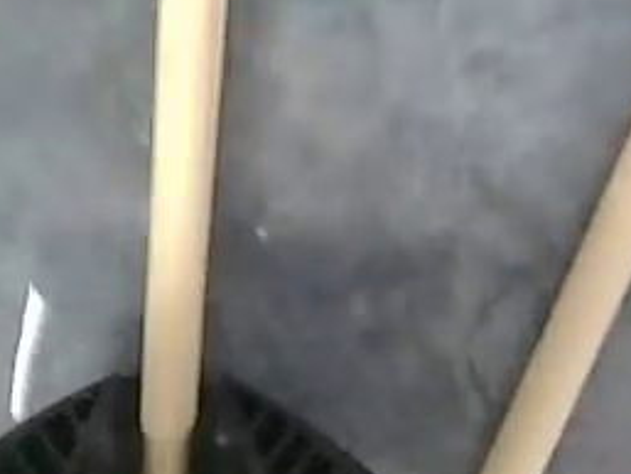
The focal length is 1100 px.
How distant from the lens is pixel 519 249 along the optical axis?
11.8 centimetres

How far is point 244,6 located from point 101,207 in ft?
0.085

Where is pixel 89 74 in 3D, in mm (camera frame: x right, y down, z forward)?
(-23, -17, 113)

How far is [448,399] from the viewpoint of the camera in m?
0.121

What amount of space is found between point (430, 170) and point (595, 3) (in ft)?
0.075

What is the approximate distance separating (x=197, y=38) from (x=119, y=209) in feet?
0.068

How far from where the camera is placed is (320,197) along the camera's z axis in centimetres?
11.6

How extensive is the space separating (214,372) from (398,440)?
2.2 cm

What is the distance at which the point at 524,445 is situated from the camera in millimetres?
123

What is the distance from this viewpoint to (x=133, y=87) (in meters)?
0.113

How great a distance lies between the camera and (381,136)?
11.5 centimetres

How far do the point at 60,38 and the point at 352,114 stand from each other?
3.1 cm

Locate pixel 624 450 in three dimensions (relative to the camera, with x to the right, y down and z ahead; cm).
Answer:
(3.4, 2.3, 12.3)

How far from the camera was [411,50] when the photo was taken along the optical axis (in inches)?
4.44

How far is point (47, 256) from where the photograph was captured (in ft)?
0.385

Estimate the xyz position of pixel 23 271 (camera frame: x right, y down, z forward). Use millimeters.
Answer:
(-31, 4, 118)

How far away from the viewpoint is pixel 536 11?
0.367ft

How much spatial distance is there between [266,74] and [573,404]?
48 mm
